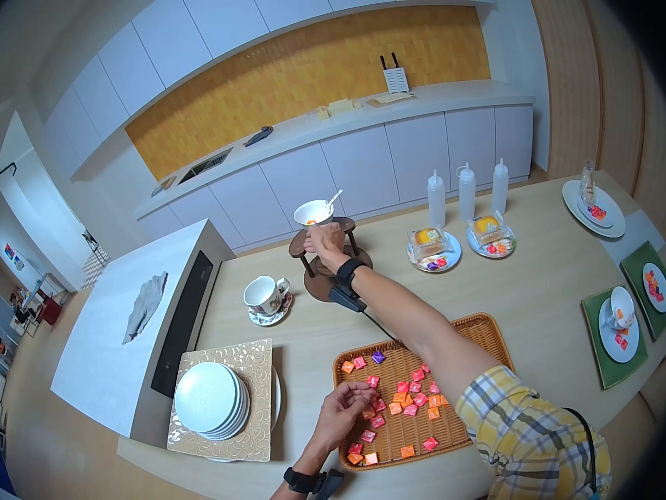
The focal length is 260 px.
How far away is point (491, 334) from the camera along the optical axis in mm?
446

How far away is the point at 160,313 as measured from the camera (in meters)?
0.57

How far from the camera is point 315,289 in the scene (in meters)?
0.69

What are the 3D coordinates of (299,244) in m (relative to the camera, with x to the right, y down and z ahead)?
(-0.085, -0.015, 0.652)

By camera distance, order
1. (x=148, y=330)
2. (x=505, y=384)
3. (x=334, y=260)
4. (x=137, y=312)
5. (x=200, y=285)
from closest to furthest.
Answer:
(x=505, y=384)
(x=334, y=260)
(x=148, y=330)
(x=137, y=312)
(x=200, y=285)

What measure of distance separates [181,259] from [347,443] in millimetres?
719

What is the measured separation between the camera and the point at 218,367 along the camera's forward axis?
48.9 centimetres

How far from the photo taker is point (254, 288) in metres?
0.65

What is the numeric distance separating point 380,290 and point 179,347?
58.5cm

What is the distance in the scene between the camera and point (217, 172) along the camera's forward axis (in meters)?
1.80

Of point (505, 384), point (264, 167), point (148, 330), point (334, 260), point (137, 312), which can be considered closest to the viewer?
point (505, 384)

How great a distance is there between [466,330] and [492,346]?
0.240 ft

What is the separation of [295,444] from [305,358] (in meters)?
0.21

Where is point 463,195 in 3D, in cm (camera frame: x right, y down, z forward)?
(37.6, -15.5, 65.4)

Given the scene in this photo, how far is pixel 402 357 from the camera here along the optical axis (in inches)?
19.25

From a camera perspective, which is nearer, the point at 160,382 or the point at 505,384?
the point at 505,384

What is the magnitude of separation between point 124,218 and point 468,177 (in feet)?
10.34

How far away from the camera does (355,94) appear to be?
1901 millimetres

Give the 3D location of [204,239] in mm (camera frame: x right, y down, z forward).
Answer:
(-459, -39, 837)

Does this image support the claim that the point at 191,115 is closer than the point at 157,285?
No

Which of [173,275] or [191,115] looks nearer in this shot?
[173,275]

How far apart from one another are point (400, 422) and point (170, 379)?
566 millimetres

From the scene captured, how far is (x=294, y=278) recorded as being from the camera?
2.428 feet
